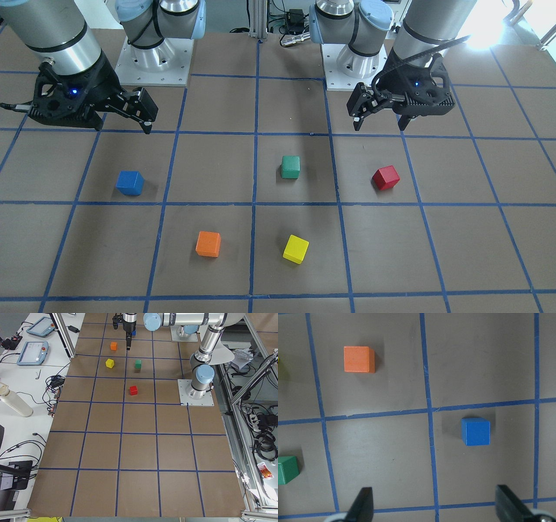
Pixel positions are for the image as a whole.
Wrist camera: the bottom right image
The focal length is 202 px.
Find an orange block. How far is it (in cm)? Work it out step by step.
Pixel: (359, 359)
Edge pixels: (344, 359), (375, 359)
Apparent size = 375 - 344 = 31 px
Actual size ≈ 6.4 cm
Depth = focal length × actual size / apparent size = 202 × 6.4 / 31 = 41.7 cm
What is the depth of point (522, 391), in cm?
44.3
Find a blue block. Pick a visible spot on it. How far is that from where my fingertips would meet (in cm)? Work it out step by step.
Where the fingertips would meet: at (432, 490), depth ≈ 16.0 cm
Blue block: at (475, 431), depth ≈ 40.9 cm
Forward = object depth - fingertip depth = 40.9 - 16.0 = 24.9 cm
Right of the fingertips ≈ 10.5 cm
Down from the fingertips ≈ -2.9 cm
Distance = √(forward² + right² + down²) = √(24.9² + 10.5² + (-2.9)²) = 27.2 cm
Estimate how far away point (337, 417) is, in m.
0.465
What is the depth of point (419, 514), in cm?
49.9
